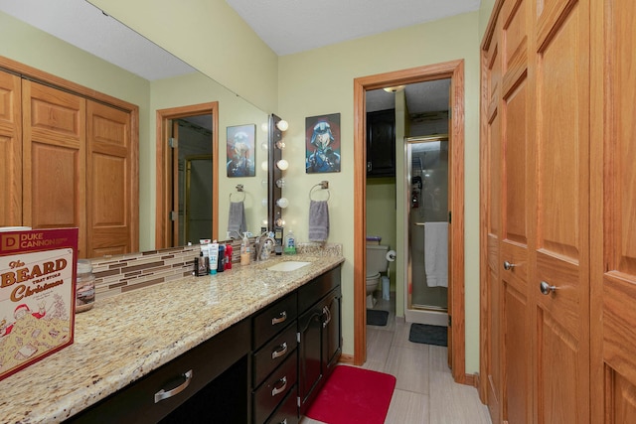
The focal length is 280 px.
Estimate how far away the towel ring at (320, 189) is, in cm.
221.5
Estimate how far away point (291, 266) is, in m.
1.946
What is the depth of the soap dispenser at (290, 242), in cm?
224.0
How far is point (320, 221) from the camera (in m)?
2.158
